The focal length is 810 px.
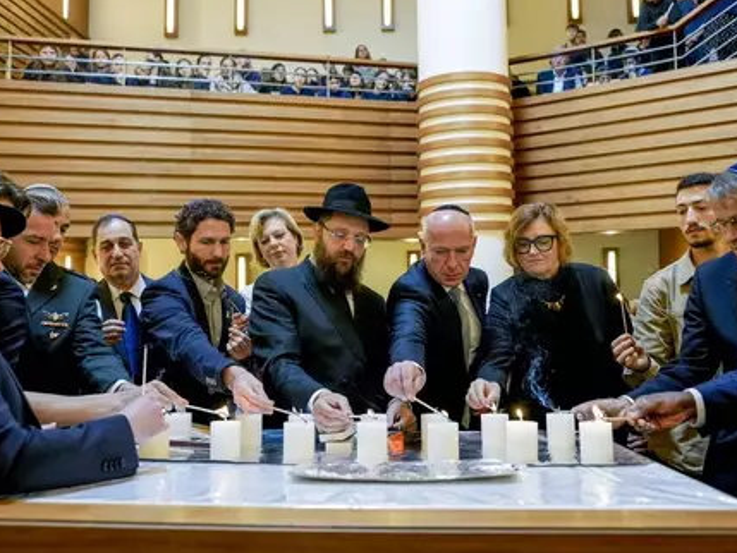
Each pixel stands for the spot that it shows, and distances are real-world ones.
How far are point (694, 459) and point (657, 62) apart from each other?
6.12m

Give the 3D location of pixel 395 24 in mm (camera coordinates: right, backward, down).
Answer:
(446, -12887, -4050)

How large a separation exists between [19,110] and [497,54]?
5145 millimetres

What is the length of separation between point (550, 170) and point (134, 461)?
25.5 ft

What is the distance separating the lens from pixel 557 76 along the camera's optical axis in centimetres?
914

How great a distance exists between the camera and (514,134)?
9130mm

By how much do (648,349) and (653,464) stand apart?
1380mm

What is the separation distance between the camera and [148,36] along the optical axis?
13120 millimetres

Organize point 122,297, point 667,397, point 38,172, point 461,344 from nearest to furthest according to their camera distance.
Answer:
1. point 667,397
2. point 461,344
3. point 122,297
4. point 38,172

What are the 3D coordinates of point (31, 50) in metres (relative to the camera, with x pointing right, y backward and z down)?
(-4.47, -10.87, -3.01)

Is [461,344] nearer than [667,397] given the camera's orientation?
No

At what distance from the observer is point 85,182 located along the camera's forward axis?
29.3ft

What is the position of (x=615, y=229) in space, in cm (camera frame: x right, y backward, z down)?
(259, -831, -49)

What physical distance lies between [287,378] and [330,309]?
0.37 m

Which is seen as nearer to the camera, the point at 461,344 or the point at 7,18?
the point at 461,344

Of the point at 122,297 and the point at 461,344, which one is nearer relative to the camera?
the point at 461,344

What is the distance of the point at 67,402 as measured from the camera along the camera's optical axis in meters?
2.14

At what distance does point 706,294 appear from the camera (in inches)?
98.4

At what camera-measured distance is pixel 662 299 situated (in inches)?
124

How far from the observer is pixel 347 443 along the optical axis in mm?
2115

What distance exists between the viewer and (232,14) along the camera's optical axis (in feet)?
43.1

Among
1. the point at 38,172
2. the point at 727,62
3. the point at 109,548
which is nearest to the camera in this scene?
the point at 109,548

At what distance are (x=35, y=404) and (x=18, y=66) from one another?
9.09 m
